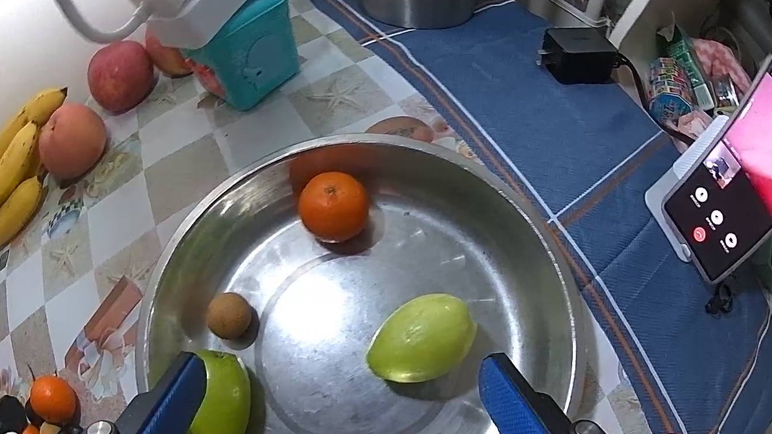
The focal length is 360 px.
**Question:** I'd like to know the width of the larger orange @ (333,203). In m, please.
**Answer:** About 0.039 m

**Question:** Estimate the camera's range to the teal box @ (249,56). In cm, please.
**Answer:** About 22.5 cm

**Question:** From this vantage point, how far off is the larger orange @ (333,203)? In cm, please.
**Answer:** About 18.8 cm

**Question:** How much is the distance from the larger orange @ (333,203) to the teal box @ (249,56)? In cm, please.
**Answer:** About 13.9 cm

